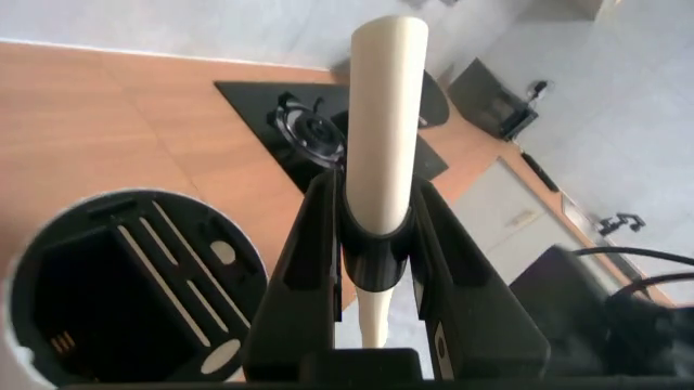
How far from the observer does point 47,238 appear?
0.187 m

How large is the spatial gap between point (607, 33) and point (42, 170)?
6.438ft

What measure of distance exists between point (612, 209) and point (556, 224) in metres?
0.396

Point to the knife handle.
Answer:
(382, 163)

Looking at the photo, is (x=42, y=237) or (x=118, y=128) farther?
(x=118, y=128)

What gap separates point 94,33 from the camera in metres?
0.577

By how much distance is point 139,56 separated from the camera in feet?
2.128

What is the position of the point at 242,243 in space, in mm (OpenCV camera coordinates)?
(-76, 32, 262)

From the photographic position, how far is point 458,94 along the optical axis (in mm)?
1664

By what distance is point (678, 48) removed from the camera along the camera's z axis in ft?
4.494

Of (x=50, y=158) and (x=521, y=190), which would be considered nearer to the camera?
(x=50, y=158)

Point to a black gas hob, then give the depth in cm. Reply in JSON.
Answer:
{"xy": [315, 130], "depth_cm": 76.7}

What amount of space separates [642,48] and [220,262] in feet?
6.257

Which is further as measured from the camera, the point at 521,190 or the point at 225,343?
the point at 521,190

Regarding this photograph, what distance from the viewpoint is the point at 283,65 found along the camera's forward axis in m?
0.975

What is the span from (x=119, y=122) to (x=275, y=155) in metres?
0.277

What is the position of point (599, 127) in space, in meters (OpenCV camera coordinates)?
(1.172, -0.338, 1.601)

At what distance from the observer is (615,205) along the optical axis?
5.405 feet

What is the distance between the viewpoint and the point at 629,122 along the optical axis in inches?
60.43
